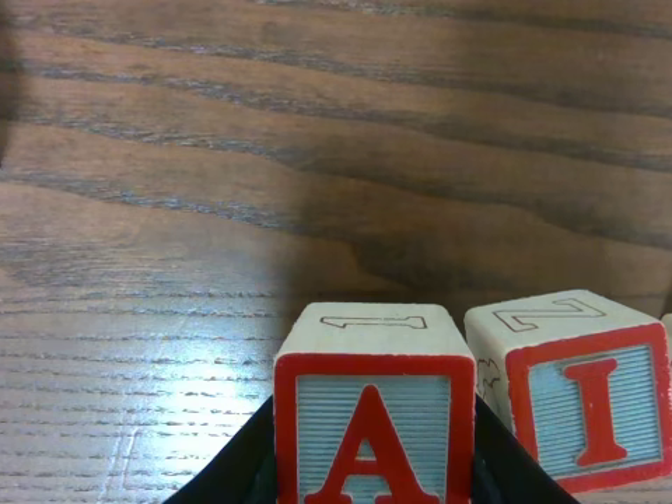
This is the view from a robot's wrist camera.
**Kindly provide the distance between point (387, 270) and the block at (374, 419). A rough figure will do.**
44 mm.

**distance point (261, 301) and point (619, 399)
A rough figure will do.**
76 mm.

**Say the depth of the block at (374, 419). A rough figure will do.**
68 mm.

**How far from point (577, 359) is point (116, 480)? A rough figure will do.**
110 mm.

**How far into the scene is point (387, 270), counting from the camera? A rough figure will do.**
107 mm.

**Please compute the straight-line distance between point (125, 154) and point (619, 212). A rough figure will do.**
116 mm.

**is point (619, 399) nearer to camera compared to point (619, 212)**
Yep.

